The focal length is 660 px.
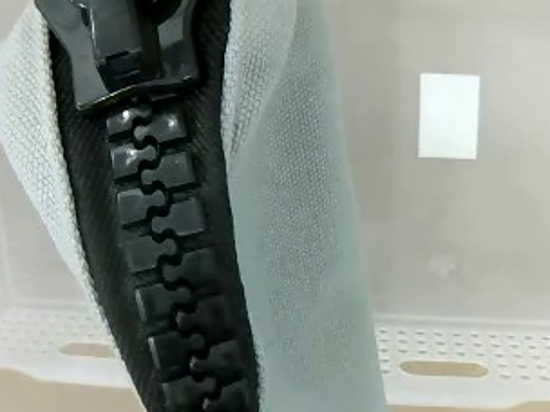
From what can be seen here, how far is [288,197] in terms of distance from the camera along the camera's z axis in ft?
0.46

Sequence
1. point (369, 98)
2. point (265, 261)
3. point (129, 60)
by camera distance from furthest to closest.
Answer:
1. point (369, 98)
2. point (265, 261)
3. point (129, 60)

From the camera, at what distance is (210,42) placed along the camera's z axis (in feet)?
0.36

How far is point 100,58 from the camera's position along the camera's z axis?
101mm

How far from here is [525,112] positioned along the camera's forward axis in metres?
0.38

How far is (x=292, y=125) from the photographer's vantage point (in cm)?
13.6

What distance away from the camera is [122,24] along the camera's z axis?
10.1 centimetres

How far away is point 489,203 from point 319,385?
269mm

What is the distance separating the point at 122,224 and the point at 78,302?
14.33 inches

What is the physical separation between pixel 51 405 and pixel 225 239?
428 millimetres

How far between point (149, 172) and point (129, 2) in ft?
0.09

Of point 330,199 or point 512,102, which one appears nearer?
point 330,199

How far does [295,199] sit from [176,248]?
4.3 cm

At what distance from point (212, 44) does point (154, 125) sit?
0.02 meters

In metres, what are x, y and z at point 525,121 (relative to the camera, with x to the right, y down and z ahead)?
(0.151, -0.053, 0.379)

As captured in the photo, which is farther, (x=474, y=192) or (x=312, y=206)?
(x=474, y=192)

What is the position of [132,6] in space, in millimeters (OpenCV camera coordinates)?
(-22, -33, 103)

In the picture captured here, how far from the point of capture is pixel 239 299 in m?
0.11

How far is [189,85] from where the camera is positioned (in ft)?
0.34

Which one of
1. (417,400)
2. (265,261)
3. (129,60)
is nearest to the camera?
(129,60)

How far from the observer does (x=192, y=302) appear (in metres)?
0.10

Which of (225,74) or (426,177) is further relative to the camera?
(426,177)

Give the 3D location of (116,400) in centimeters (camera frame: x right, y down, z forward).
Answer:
(-11.7, 14.4, 46.4)
